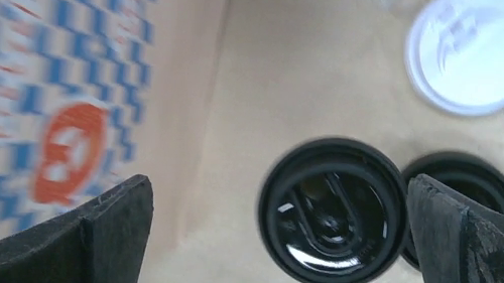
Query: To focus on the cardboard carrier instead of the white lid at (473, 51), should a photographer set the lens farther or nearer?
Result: nearer
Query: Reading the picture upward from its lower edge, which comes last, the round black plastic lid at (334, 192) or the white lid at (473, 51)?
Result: the white lid
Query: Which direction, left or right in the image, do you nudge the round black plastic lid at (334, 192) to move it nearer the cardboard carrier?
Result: left
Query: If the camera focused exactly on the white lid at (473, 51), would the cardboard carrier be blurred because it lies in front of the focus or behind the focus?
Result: in front of the focus
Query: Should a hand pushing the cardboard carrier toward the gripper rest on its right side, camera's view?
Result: no
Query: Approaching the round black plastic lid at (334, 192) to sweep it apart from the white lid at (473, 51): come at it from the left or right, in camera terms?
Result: right
